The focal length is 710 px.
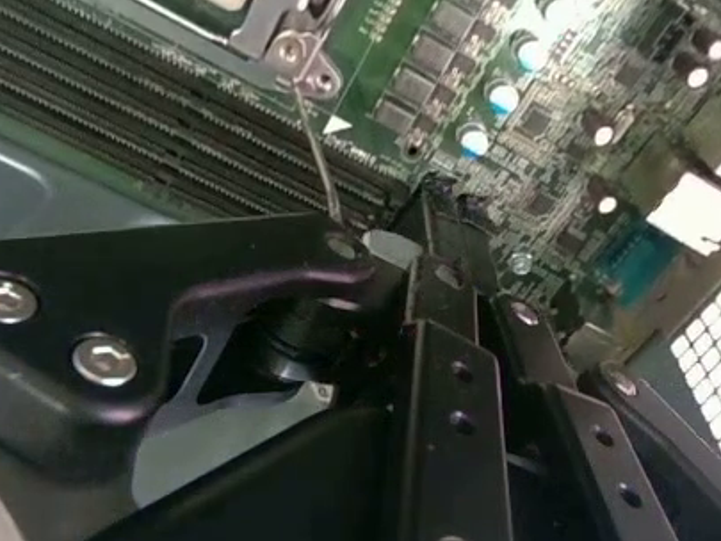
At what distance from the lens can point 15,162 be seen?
21.1 centimetres

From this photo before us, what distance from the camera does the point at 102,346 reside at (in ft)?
0.236

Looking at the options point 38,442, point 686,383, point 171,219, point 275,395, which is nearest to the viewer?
point 38,442

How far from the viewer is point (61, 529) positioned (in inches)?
2.55

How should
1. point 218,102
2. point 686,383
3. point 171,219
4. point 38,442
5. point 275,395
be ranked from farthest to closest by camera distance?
1. point 171,219
2. point 218,102
3. point 686,383
4. point 275,395
5. point 38,442

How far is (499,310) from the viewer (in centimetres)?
12.3

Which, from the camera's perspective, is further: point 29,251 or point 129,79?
point 129,79

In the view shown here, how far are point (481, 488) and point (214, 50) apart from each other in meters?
0.157

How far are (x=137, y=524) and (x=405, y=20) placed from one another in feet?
0.518

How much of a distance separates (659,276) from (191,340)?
0.530ft

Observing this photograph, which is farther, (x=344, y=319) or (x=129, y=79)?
(x=129, y=79)

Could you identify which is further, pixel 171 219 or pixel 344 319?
pixel 171 219

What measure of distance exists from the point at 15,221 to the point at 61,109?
0.035 metres

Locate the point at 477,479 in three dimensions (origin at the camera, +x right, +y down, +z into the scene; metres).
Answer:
(0.012, 0.022, 0.074)

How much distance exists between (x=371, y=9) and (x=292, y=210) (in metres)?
0.065

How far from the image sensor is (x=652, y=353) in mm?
200

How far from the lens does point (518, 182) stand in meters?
0.211

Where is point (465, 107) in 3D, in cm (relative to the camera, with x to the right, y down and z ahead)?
(3.0, -4.6, 20.0)

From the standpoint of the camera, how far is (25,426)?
67 millimetres

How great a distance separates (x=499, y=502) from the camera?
0.237 feet

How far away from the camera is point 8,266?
0.076 meters

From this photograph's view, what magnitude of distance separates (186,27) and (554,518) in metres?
0.160

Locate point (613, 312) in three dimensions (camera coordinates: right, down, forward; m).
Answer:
(0.081, 0.013, 0.222)
